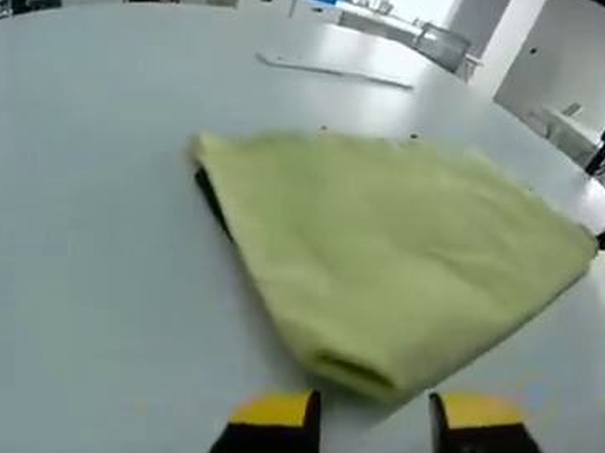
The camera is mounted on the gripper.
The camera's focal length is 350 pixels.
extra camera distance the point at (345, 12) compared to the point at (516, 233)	2.165 m
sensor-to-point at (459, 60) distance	2.503 m
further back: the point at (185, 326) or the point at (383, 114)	the point at (383, 114)
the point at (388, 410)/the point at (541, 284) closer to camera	the point at (388, 410)
